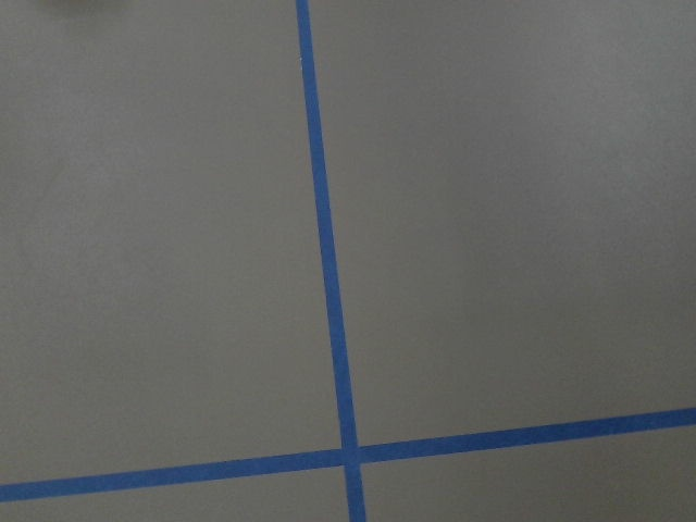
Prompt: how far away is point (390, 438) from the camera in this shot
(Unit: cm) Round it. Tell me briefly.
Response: I'd say 31 cm.

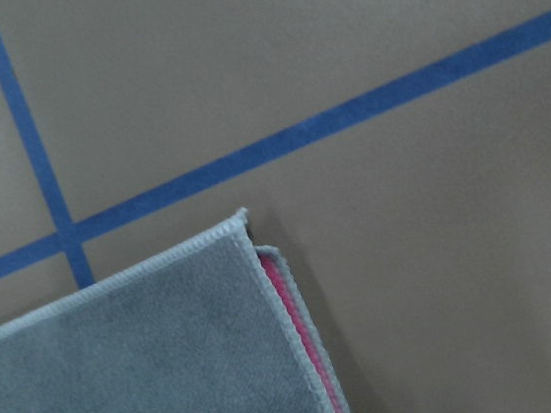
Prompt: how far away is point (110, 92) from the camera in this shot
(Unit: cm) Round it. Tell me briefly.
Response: I'd say 21 cm.

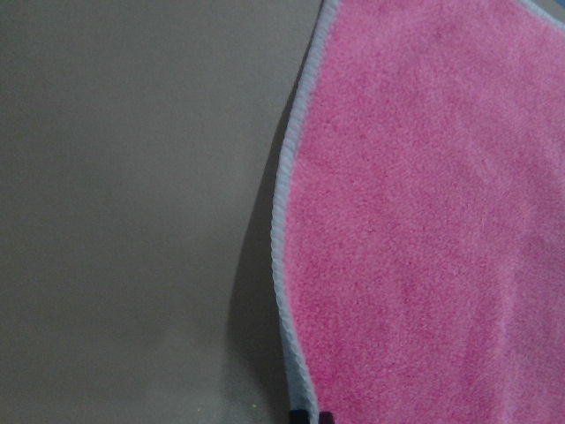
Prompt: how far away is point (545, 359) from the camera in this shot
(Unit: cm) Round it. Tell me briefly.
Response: I'd say 22 cm.

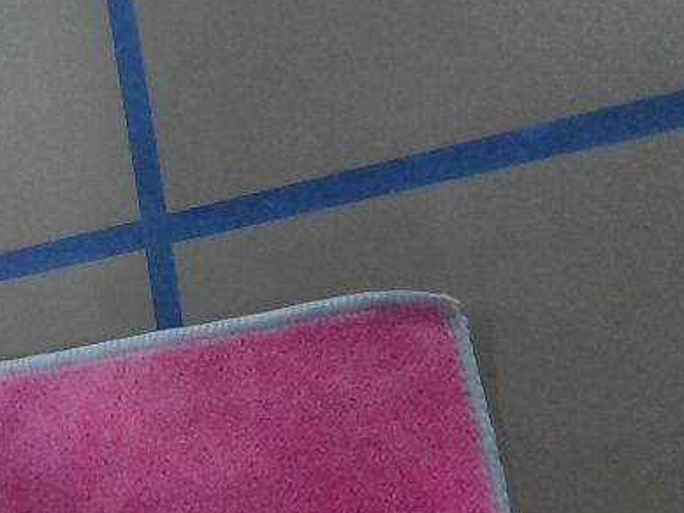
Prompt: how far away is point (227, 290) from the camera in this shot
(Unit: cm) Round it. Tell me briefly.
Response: I'd say 26 cm.

